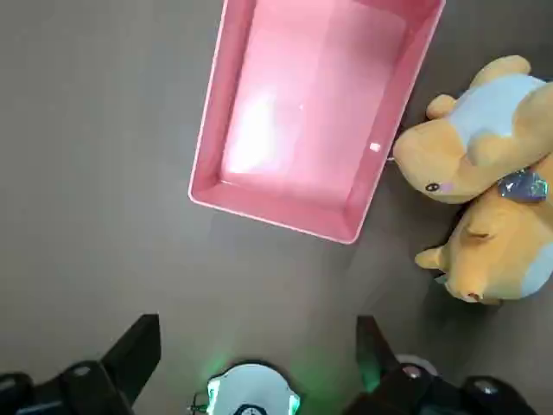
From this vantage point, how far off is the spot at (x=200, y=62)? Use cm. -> about 49.7cm
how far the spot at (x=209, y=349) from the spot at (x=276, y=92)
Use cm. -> about 49.5cm
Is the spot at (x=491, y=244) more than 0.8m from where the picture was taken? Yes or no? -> no
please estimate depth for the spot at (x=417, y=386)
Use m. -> about 0.089m
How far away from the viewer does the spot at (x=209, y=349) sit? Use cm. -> about 65.7cm
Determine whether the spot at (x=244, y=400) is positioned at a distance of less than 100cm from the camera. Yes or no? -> yes
